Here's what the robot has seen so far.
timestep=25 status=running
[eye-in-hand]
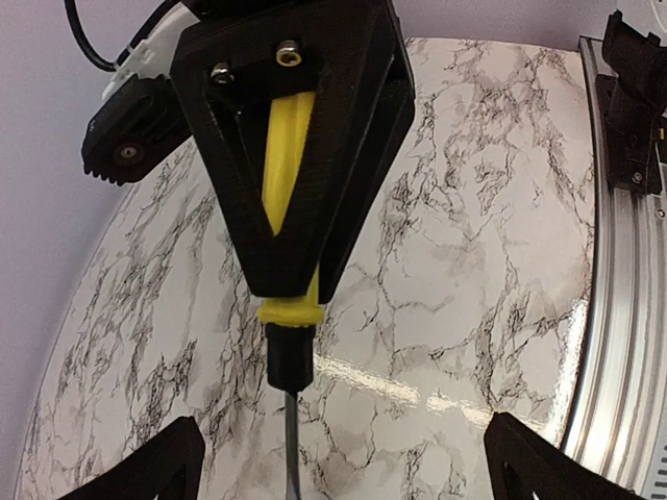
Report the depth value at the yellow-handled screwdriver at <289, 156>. 90 mm
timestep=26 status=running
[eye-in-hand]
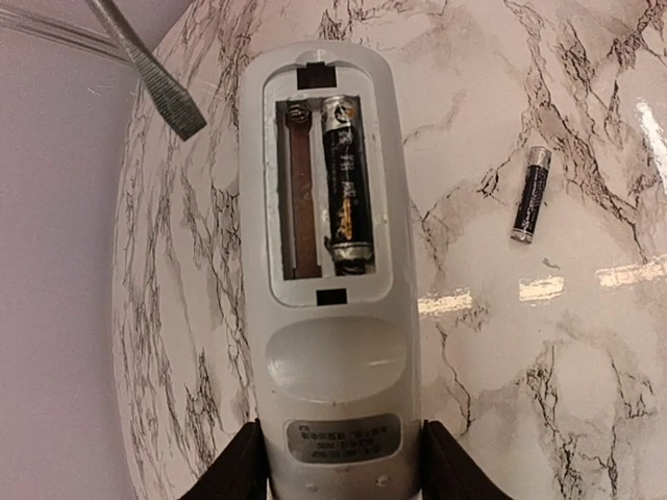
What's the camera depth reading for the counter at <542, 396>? 126 mm
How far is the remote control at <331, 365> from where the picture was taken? 78 mm
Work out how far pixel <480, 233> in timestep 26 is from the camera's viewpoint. 153 mm
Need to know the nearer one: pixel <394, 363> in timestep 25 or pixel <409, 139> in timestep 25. pixel <394, 363> in timestep 25
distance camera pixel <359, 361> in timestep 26 78 mm
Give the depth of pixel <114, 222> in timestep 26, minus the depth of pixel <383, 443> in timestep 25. 259 mm
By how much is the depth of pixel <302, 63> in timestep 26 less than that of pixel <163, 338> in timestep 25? 309 mm
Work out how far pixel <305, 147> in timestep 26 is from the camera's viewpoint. 85 mm
